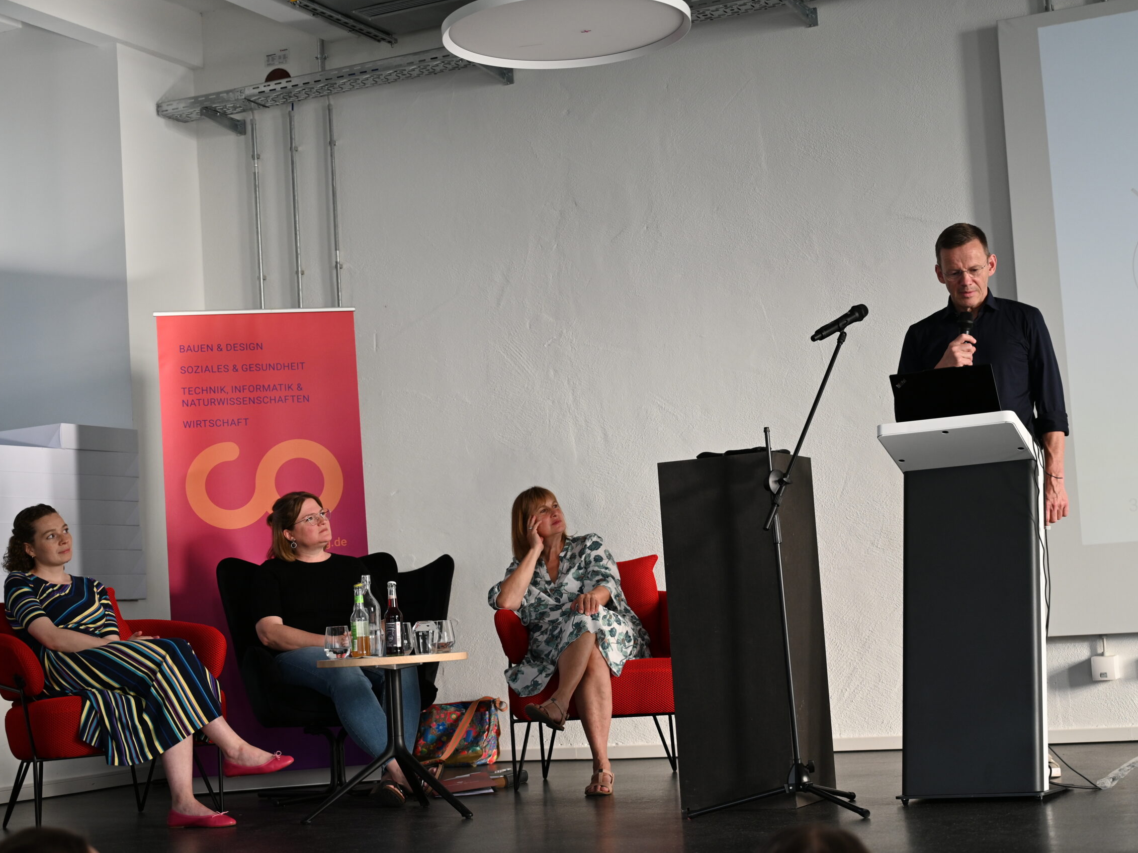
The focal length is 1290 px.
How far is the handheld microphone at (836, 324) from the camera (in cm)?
362.1
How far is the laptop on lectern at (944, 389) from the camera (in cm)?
330.3
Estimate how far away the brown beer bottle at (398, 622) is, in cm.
434.4
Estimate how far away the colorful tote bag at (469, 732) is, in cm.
544.1
